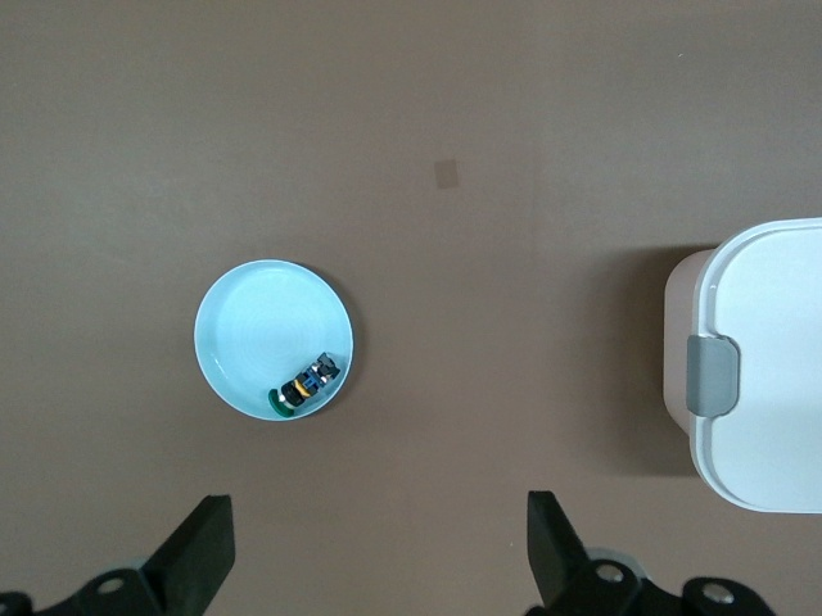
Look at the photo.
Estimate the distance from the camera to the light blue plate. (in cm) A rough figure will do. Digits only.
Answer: 58
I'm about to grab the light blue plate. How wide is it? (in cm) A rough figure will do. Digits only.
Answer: 19
